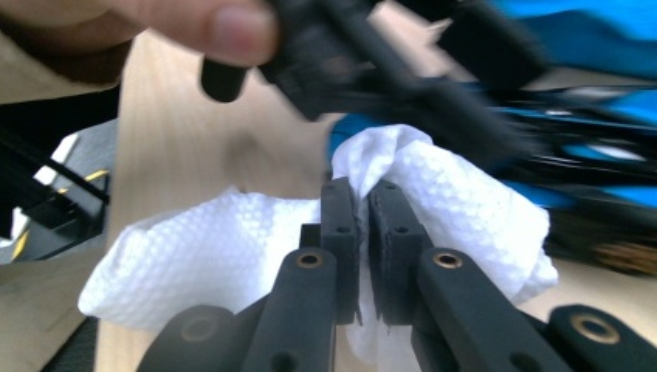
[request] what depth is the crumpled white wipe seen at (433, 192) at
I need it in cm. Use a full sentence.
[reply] From the lens, the crumpled white wipe seen at (433, 192) is about 8.2cm away.
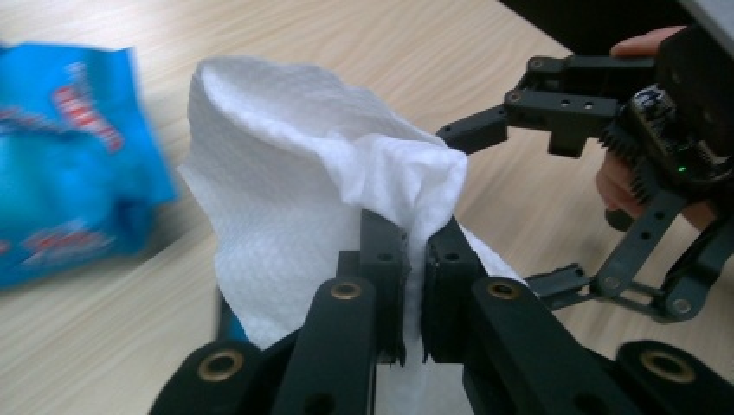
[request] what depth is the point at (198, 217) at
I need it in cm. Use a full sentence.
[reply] From the lens, the point at (198, 217) is about 21.1cm away.
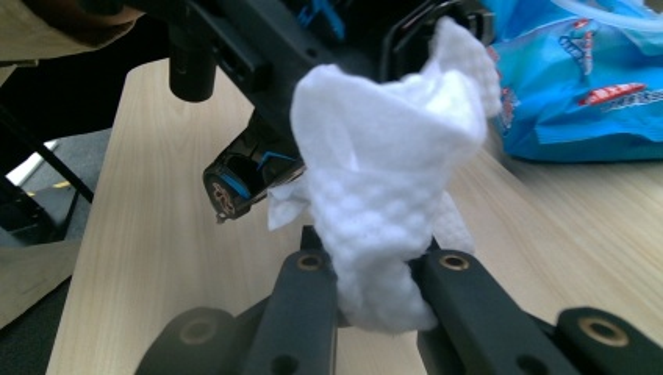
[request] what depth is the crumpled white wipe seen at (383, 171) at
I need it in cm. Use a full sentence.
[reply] From the lens, the crumpled white wipe seen at (383, 171) is about 7.2cm away.
